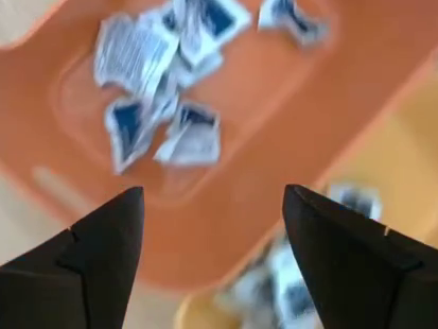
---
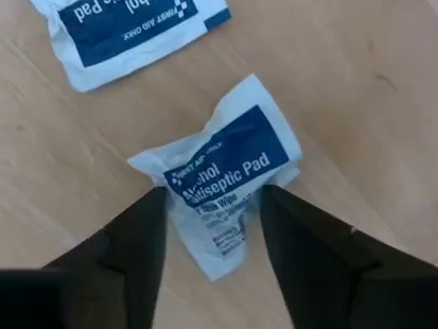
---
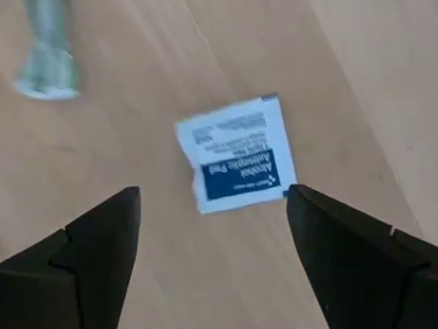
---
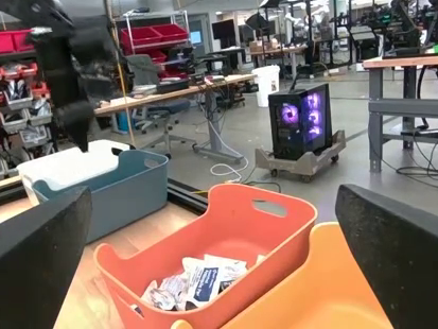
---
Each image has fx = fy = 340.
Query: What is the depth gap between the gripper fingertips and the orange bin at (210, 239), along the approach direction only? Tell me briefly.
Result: 269 millimetres in the pointing direction.
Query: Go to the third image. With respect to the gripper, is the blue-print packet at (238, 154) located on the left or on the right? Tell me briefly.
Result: right
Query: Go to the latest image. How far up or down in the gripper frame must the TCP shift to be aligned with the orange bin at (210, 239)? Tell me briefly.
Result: Approximately 216 millimetres down.
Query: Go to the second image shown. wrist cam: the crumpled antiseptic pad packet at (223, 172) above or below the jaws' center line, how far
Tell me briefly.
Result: About 14 millimetres up.
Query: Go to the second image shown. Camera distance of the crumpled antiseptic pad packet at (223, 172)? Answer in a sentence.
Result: It's about 95 millimetres away.
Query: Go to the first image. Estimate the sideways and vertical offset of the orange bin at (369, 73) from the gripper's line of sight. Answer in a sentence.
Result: Slide 88 millimetres right and 26 millimetres up.
